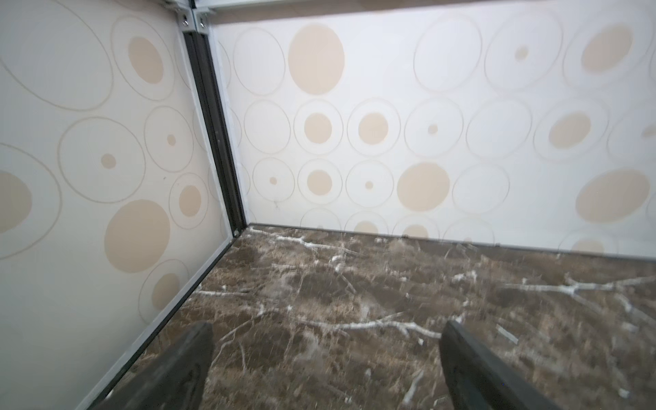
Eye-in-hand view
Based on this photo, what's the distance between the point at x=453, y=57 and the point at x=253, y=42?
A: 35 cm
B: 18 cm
A
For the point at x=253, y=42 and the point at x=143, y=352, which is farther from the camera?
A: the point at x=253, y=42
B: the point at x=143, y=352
A
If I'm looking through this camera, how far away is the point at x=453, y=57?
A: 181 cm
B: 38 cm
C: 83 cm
B
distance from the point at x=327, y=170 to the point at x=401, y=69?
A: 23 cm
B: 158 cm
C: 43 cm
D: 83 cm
A
